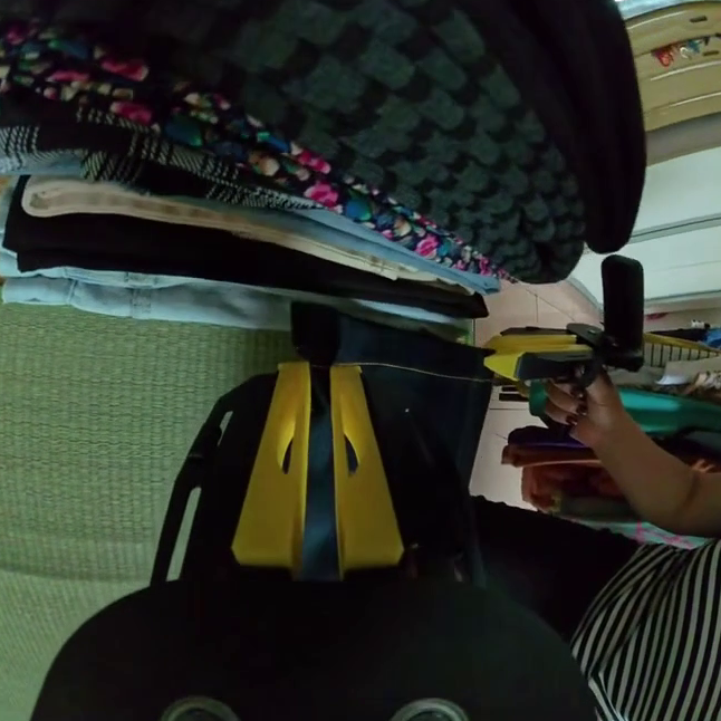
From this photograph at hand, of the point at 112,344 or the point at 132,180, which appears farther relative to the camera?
the point at 112,344

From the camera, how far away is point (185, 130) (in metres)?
0.098

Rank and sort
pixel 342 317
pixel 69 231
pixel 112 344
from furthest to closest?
pixel 342 317 > pixel 112 344 > pixel 69 231

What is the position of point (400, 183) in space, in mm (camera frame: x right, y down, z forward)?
(26, -106, 173)

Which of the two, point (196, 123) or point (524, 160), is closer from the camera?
point (196, 123)

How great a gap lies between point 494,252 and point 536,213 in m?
0.074

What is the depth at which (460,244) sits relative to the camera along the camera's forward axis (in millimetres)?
251

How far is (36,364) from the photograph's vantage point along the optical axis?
0.174 metres

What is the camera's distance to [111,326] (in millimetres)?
213

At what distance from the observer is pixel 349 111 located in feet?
0.374

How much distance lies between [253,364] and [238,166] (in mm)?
190

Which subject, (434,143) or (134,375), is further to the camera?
(134,375)

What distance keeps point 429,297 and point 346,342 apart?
0.099m

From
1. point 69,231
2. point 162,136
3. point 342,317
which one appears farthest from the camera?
point 342,317

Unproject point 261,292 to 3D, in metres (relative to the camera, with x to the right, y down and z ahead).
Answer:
(-0.089, -0.063, 0.276)

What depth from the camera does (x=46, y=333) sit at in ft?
0.589

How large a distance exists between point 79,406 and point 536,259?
44.4cm

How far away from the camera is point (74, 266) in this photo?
15.6 centimetres

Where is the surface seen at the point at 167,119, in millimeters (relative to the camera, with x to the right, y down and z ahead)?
(-74, -101, 91)

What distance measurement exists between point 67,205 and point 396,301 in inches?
11.31

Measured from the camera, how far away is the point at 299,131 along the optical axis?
12.1 cm

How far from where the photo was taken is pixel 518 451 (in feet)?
3.416

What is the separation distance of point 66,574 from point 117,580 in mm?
55
